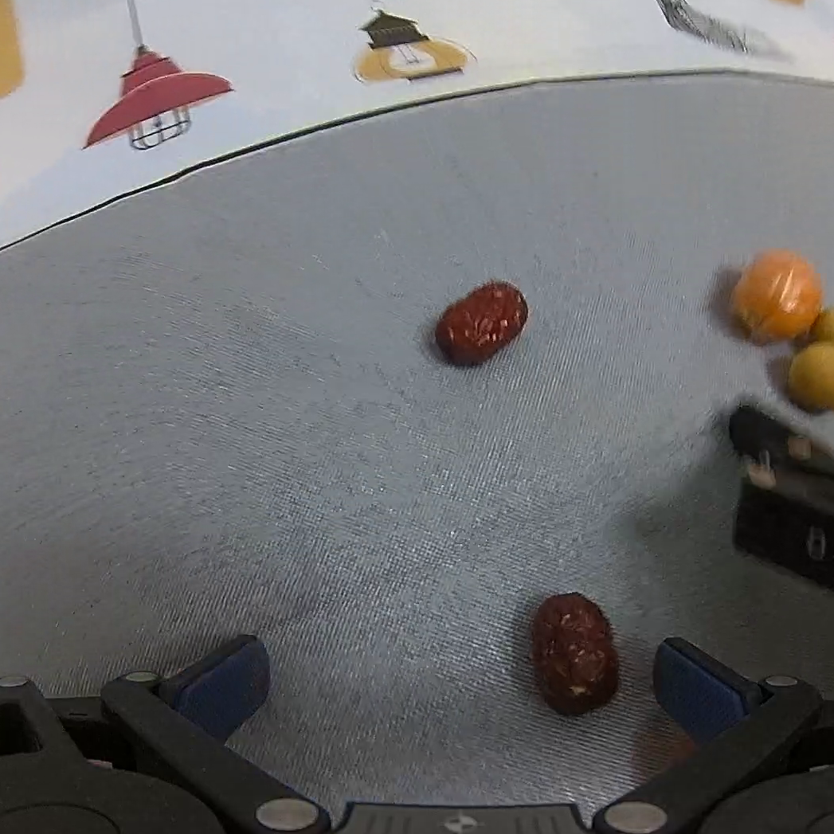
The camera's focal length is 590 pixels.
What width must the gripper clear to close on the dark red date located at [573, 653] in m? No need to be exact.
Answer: 0.02m
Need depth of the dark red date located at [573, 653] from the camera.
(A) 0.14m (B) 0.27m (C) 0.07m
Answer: (A) 0.14m
